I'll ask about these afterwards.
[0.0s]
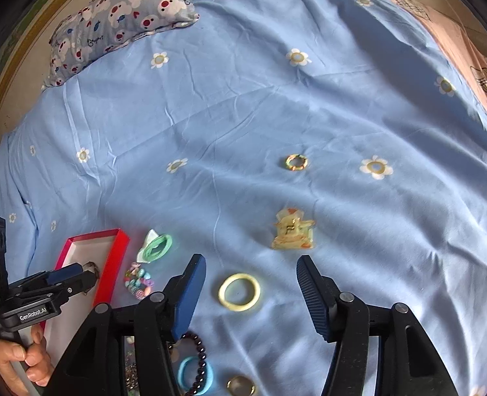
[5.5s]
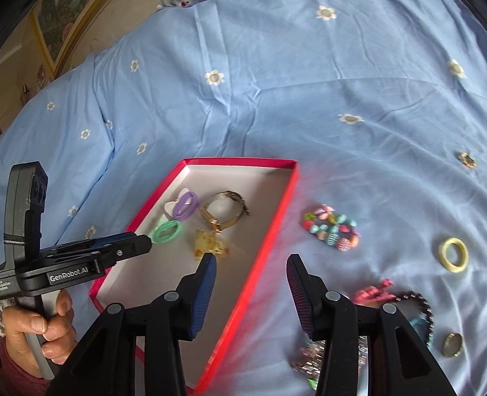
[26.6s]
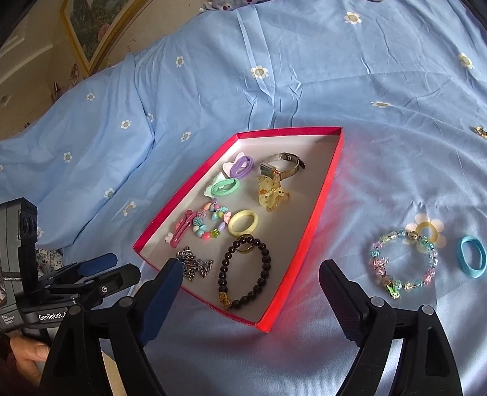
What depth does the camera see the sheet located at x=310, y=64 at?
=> About 15.9 in
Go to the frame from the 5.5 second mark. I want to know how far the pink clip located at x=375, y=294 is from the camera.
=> About 4.8 in
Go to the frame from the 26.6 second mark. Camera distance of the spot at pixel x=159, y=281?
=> About 3.2 in
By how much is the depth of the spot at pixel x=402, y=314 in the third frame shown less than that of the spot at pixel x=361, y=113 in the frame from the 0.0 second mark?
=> 9.4 in
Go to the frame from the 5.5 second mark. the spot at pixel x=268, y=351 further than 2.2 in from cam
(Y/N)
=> Y
